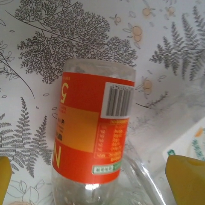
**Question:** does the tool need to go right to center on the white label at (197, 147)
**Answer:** yes

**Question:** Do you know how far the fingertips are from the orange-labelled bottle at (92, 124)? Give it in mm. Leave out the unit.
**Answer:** 26

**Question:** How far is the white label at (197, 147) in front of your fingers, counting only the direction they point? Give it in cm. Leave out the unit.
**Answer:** 4.5

